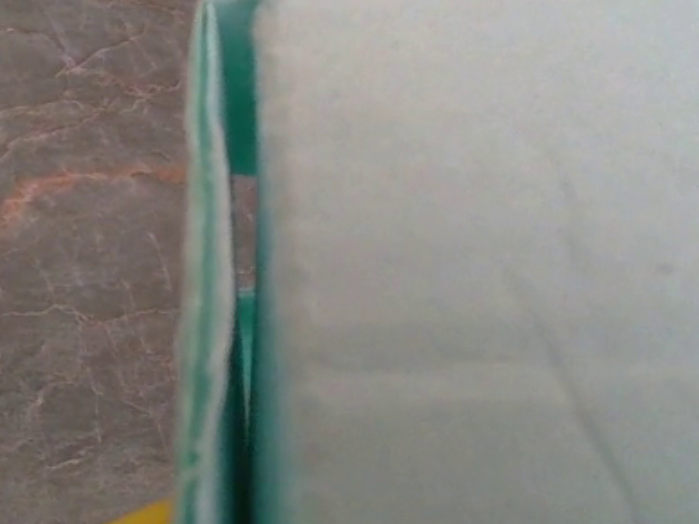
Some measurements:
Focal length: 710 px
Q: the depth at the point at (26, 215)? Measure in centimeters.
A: 21.2 cm
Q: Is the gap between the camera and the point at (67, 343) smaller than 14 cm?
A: no
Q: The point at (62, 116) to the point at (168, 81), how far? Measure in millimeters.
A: 53 mm
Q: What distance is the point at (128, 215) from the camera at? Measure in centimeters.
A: 23.6 cm
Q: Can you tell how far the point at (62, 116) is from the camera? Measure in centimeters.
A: 23.7 cm
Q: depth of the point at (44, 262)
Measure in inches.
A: 8.2 in
